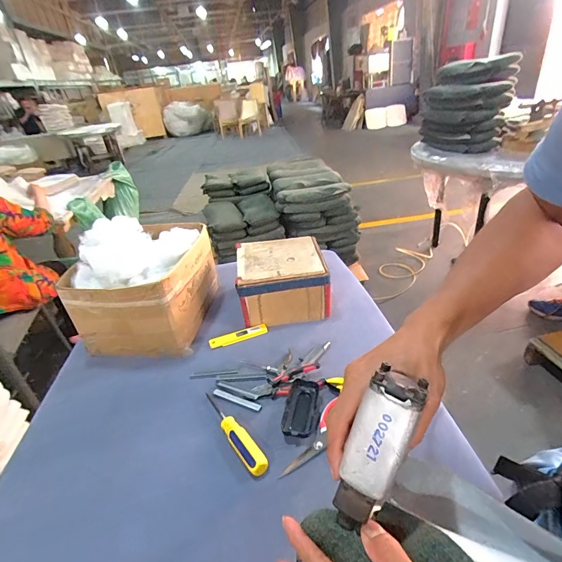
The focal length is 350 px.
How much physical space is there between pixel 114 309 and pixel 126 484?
323 mm

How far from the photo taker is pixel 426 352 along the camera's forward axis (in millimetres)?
314

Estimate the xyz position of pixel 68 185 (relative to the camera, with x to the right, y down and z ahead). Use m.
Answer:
(-1.508, -0.675, 2.470)

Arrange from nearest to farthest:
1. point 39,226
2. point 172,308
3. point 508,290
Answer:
point 508,290
point 172,308
point 39,226

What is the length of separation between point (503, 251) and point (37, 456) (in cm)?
79.4

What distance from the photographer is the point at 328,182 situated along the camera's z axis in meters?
2.243

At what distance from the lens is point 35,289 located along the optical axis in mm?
1658

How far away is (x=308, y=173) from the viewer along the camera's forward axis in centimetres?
247.9

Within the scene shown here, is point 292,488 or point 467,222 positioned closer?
point 292,488

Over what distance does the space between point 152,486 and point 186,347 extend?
0.913 ft

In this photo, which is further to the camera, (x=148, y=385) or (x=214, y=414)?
(x=148, y=385)

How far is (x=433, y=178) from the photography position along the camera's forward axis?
2159 mm

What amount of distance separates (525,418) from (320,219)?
1413mm

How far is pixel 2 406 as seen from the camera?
121.0 cm

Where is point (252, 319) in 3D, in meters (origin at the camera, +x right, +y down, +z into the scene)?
(-0.066, 0.090, 0.819)

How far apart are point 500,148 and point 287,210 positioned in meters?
1.140

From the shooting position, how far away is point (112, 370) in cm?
77.6

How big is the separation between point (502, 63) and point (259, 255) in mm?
1913

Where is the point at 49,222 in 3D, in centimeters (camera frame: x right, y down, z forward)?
(-114.5, -28.7, 171.9)

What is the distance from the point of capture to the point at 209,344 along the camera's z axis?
2.620 ft

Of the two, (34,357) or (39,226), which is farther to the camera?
(34,357)

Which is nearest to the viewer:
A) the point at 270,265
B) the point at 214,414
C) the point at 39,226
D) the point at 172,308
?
the point at 214,414

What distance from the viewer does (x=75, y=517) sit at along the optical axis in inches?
20.85
